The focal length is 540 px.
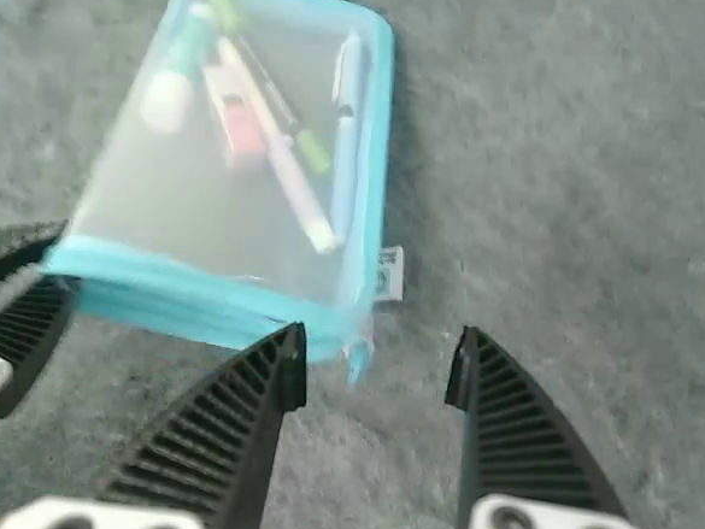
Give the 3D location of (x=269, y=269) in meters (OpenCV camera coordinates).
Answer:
(-0.036, 0.002, 0.237)

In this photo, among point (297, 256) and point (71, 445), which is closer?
point (297, 256)

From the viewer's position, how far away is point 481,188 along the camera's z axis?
1.013 ft

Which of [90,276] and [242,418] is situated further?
[90,276]

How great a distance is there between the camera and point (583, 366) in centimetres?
30.3

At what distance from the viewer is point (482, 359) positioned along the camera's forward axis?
120 mm

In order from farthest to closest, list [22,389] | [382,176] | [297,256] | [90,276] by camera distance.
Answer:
[382,176], [297,256], [90,276], [22,389]

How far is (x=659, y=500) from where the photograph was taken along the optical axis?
29.6 cm

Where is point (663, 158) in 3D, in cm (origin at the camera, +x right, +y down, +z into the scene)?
(17.9, -6.1, 31.3)

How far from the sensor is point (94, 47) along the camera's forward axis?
30.1 cm

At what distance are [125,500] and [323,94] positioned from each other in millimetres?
245

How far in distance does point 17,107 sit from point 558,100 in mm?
301

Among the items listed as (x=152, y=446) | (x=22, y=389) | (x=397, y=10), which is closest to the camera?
(x=152, y=446)

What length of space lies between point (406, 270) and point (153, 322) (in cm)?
13.9

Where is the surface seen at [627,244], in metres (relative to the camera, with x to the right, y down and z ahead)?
(0.156, -0.012, 0.310)

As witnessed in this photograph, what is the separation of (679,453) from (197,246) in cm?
27.7

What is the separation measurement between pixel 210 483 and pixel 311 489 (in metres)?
0.225

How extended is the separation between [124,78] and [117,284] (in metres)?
0.147

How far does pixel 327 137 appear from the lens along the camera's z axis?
0.279m

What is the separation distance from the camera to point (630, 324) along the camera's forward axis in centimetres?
30.6

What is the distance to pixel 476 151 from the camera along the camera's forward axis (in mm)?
309

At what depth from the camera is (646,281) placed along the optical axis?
30.8cm

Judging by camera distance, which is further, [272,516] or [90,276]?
[272,516]
